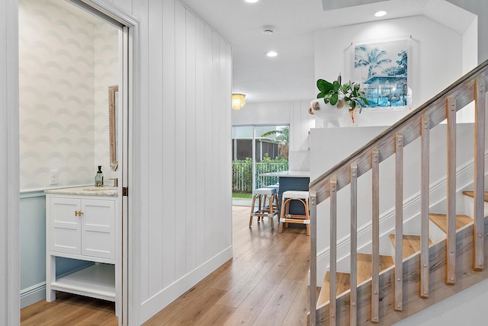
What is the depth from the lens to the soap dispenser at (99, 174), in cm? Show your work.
Edge pixels: (99, 165), (99, 186)
Physical size across the view ≈ 20.1 cm
Apparent size = 186 - 165 = 21 px
Focal length ≈ 330 px
Distance = focal length * physical size / apparent size = 330 * 20.1 / 21 = 315.9 cm
